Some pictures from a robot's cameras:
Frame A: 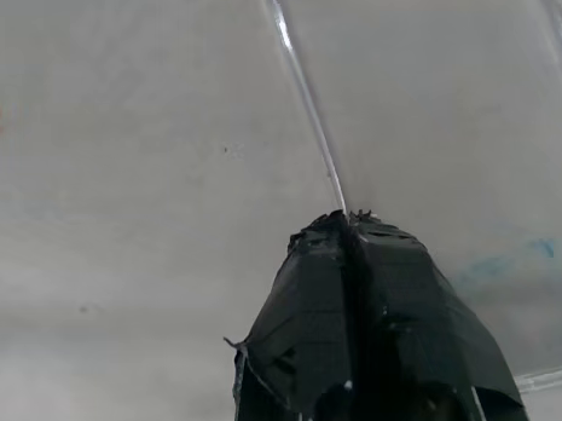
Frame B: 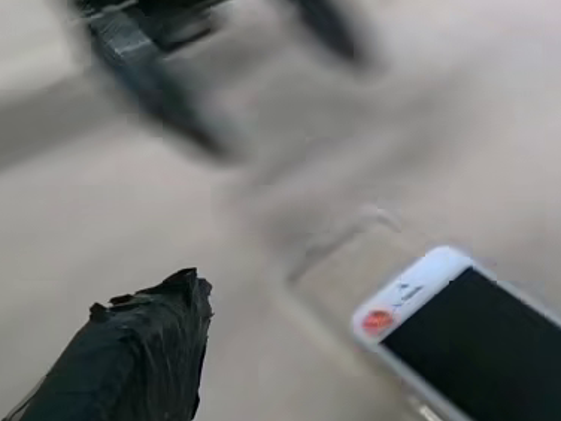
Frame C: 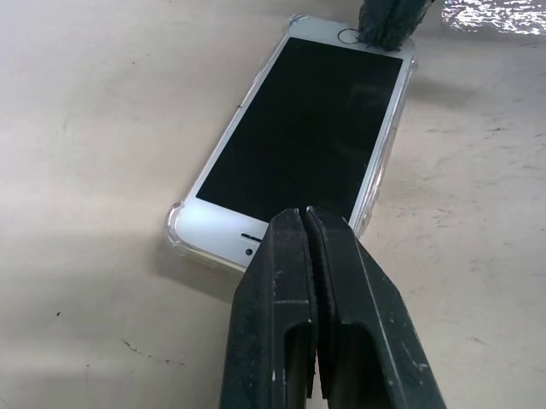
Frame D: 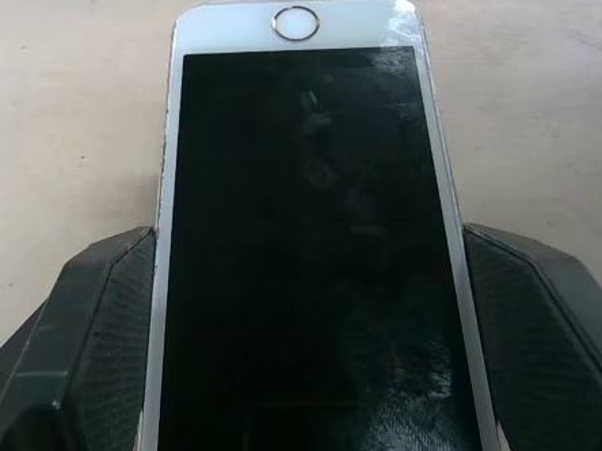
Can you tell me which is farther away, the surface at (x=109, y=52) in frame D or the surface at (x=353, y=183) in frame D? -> The surface at (x=109, y=52) in frame D
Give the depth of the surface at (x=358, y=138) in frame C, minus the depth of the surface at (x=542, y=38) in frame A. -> 0.023m
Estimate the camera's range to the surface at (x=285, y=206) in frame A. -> 0.107m
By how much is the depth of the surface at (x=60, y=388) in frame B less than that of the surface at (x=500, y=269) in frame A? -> 0.035m
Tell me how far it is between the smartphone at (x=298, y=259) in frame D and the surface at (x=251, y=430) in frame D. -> 0.030m
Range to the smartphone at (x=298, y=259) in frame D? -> 0.096m
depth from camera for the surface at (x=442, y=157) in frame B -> 0.281m
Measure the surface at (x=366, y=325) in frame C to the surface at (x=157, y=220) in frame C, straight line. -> 0.083m
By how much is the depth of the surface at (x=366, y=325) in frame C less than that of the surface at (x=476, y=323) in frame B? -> 0.156m
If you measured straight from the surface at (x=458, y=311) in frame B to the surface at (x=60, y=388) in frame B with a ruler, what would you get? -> 0.178m
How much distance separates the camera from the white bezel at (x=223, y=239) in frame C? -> 0.106m
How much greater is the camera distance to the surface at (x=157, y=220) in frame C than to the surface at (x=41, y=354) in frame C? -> 0.023m
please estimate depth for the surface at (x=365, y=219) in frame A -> 0.098m
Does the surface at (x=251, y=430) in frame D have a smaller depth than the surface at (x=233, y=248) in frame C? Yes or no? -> Yes
